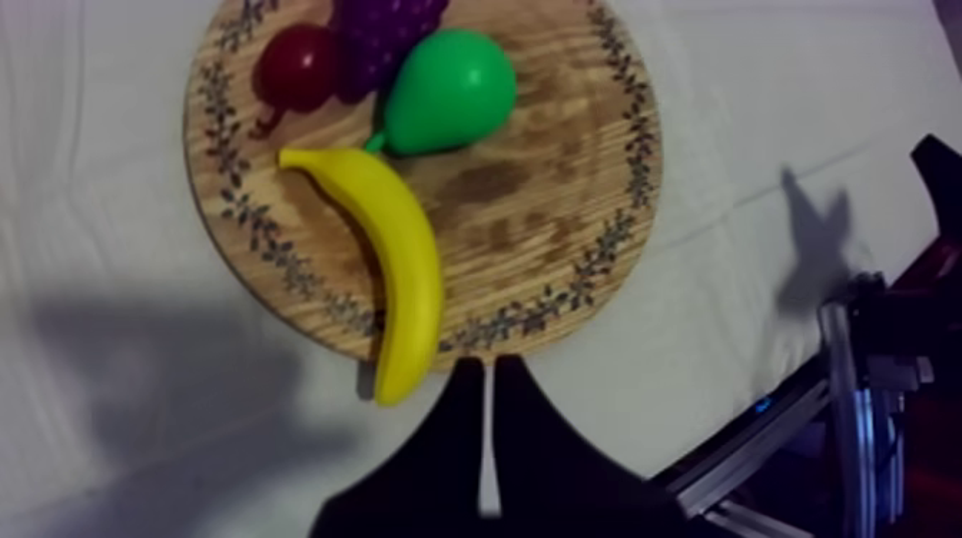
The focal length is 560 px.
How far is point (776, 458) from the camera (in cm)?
44.7
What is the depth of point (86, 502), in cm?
25.5
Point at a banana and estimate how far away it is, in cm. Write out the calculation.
Location: (388, 265)
Opposite edges: (335, 148), (427, 373)
Span in pixels = sqrt((427 - 335)^2 + (373 - 148)^2) = 243 px
Physical span: about 13.8 cm
Distance = focal length * physical span / span in pixels = 560 * 13.8 / 243 = 31.8 cm
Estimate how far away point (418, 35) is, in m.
0.311
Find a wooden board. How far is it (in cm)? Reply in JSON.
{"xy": [573, 186], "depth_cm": 37.5}
